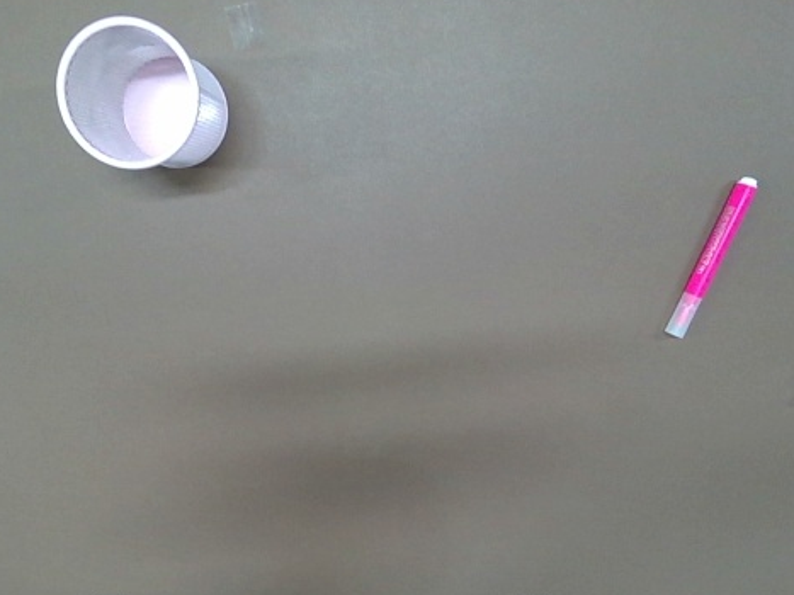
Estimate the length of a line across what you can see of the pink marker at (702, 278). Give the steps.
Actual span ≈ 13.1 cm
Endpoints: (675, 335), (751, 177)
Span in the image = √((751 - 675)² + (335 - 177)²) = 175 px
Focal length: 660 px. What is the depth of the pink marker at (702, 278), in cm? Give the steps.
Distance from the camera = focal length × actual span / span in the image = 660 × 13.1 / 175 = 49.4 cm
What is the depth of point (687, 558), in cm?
59.1
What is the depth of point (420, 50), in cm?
48.7
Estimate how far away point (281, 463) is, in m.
0.573
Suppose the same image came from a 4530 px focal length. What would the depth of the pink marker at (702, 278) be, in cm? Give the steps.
Distance from the camera = focal length × actual span / span in the image = 4530 × 13.1 / 175 = 339.1 cm
